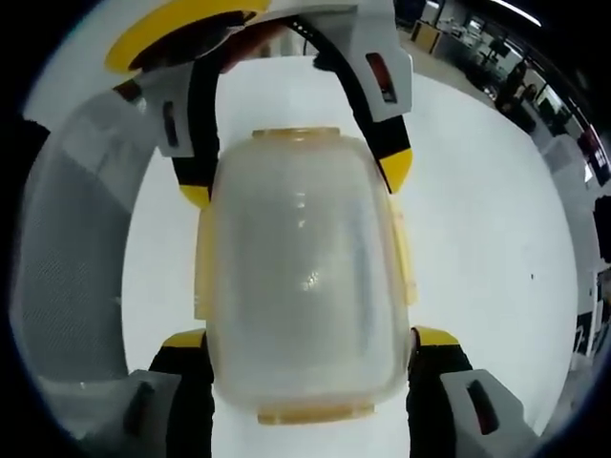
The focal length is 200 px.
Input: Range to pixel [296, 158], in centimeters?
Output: Its depth is about 15.5 cm.
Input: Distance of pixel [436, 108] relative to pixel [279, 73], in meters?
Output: Estimated: 0.304 m.
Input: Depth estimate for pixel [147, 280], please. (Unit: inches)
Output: 6.3 in.
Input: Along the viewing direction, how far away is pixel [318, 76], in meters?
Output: Roughly 0.275 m from the viewpoint.
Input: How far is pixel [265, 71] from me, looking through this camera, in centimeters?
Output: About 28.0 cm.
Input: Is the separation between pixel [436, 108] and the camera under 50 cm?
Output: Yes
